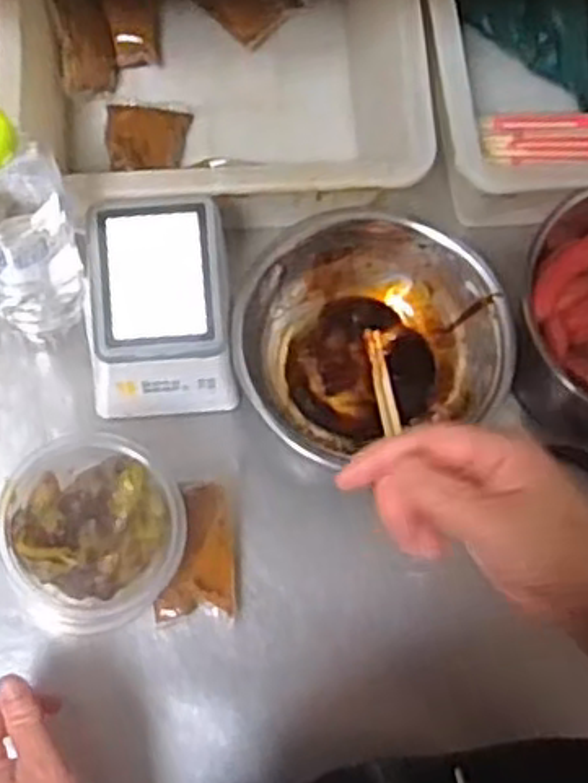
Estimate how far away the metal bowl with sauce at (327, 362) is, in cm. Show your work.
Edges: (233, 341), (515, 341)
Actual size ≈ 19.7 cm
Size in pixels = 515 - 233 = 282 px
Focal length ≈ 970 px
Depth = focal length * actual size / size in pixels = 970 * 19.7 / 282 = 67.8 cm
